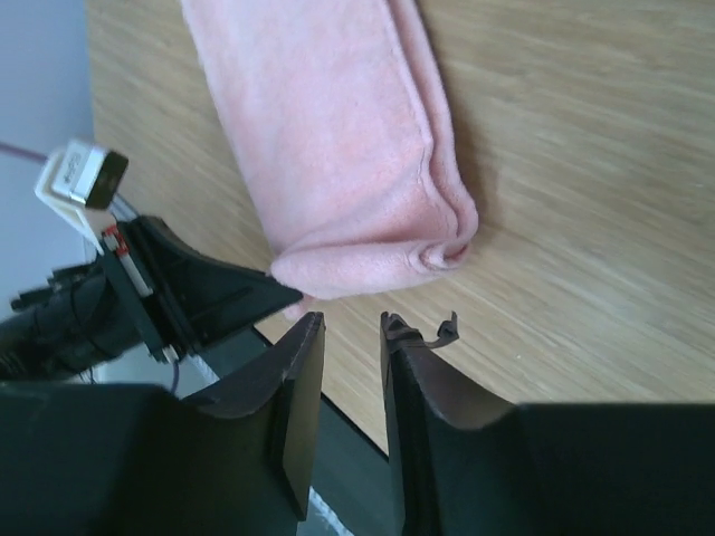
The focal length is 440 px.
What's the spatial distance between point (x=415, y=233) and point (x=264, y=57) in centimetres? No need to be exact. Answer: 18
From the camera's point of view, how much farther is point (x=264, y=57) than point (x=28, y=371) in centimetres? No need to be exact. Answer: 7
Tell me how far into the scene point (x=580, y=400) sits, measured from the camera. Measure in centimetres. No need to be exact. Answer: 3
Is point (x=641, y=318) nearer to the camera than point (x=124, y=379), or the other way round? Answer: point (x=641, y=318)
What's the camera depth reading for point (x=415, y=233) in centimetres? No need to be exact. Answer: 25
